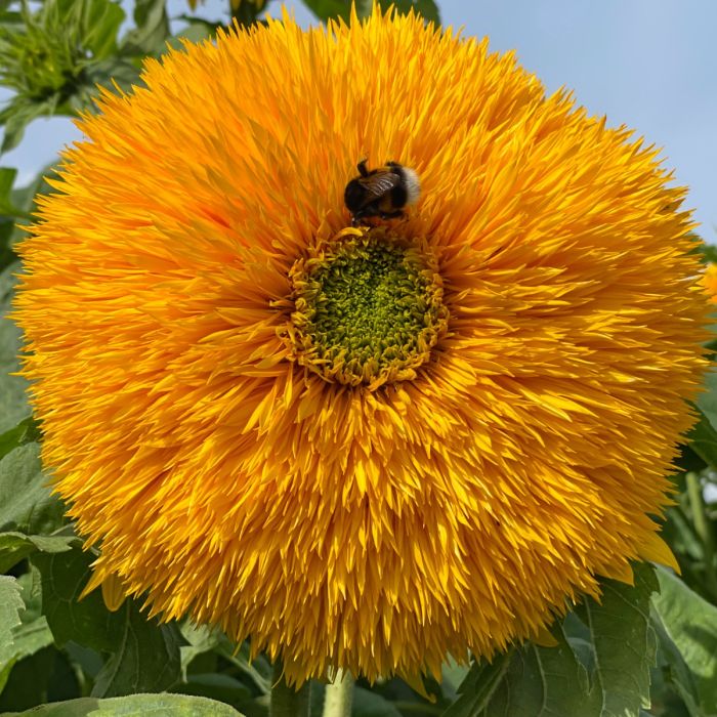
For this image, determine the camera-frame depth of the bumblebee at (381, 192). ~317 mm
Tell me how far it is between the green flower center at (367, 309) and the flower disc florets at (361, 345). ~9 mm
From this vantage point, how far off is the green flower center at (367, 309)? ~341 mm
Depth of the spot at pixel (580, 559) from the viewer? ~331 mm
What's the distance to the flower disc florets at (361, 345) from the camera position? ~338 mm
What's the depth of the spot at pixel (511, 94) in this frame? ~342 mm
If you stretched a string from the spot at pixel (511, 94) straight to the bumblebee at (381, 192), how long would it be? ~48 mm
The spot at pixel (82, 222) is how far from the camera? ~339 mm
